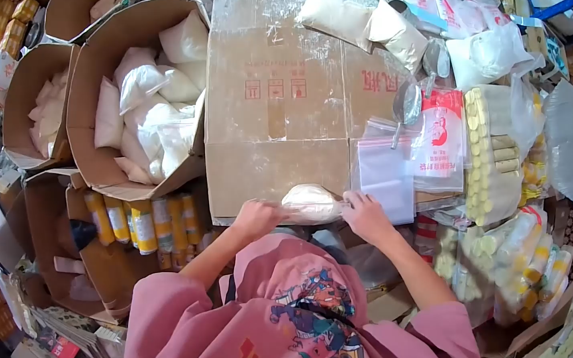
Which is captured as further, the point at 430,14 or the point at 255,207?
the point at 430,14

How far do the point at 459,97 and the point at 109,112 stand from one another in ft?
5.008

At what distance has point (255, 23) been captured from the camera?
724mm

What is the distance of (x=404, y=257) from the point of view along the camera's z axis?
433 millimetres

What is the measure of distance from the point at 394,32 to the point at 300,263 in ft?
2.606

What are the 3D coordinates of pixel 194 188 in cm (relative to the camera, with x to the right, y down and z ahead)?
(-44.9, 5.1, 115.1)

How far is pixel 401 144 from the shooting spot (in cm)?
79.2

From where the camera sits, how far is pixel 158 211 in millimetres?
957

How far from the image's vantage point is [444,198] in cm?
84.9

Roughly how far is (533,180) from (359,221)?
3.763ft

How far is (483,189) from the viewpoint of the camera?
74.8 cm

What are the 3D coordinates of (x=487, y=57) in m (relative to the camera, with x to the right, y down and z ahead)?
(0.781, -0.454, 0.633)

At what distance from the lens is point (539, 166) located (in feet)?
2.665

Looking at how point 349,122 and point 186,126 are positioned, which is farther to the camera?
point 186,126

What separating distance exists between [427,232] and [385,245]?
1.057 metres

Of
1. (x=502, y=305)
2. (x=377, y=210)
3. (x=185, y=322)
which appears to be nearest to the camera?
(x=185, y=322)

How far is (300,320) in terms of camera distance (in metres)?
0.350

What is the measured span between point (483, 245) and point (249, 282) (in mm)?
987

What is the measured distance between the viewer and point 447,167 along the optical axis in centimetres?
77.8

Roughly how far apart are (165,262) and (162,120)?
86.9 cm

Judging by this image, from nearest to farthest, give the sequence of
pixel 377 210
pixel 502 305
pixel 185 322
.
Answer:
pixel 185 322, pixel 377 210, pixel 502 305

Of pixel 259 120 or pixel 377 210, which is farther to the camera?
pixel 259 120

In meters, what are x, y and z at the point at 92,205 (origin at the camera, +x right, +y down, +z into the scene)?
(-0.859, 0.140, 0.842)
